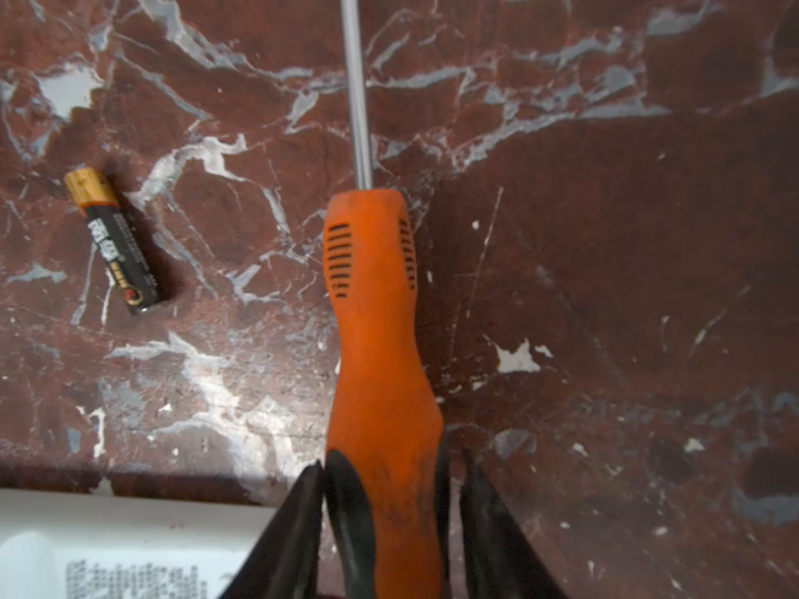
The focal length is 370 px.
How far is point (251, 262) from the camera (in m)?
0.114
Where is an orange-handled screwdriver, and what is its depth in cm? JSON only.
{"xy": [375, 339], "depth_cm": 8.6}
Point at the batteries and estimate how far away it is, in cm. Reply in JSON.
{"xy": [117, 241], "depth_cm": 10.9}
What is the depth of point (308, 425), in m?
0.115
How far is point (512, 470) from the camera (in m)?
0.109
